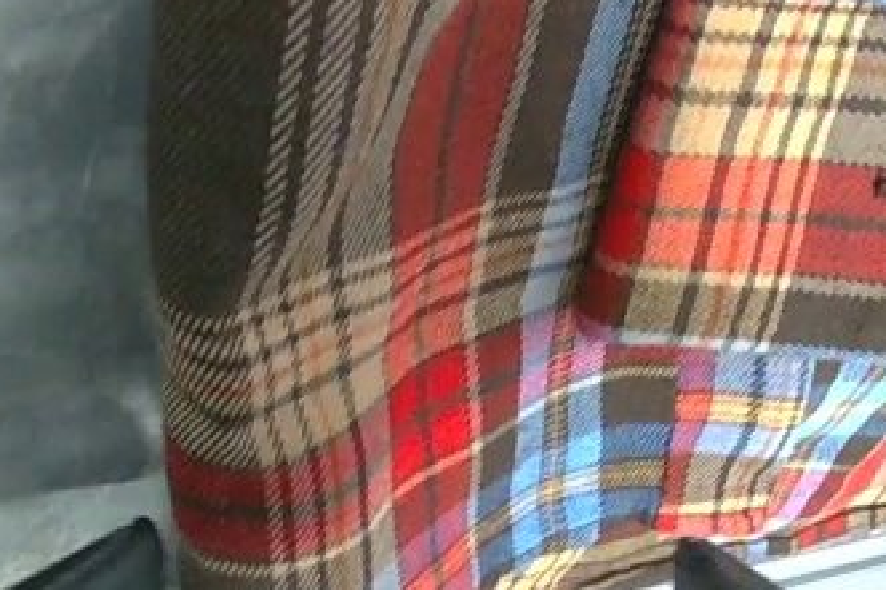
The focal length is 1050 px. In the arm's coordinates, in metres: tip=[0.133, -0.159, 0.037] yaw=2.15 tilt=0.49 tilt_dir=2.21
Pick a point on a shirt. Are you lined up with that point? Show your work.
Shirt: pixel (676, 182)
Where the gripper would land: (394, 519)
Offset right in the picture ≈ 0.047 m
Offset up in the picture ≈ 0.040 m
Picture right, in the arm's axes = (cos(yaw), sin(yaw)) = (cos(2.15), sin(2.15)) = (-0.547, 0.837)
Picture up, in the arm's axes = (-sin(yaw), cos(yaw)) = (-0.837, -0.547)
Move = offset right × picture right + offset up × picture up = 0.047 × (-0.547, 0.837) + 0.040 × (-0.837, -0.547) = (-0.059, 0.017) m
Goal = tip + move = (0.133, -0.159) + (-0.059, 0.017) = (0.074, -0.142) m
Distance to move = √((-0.059)² + 0.017²) = 0.061 m
Lined up (within 0.02 m)? 0.061 ≥ 0.02, so no
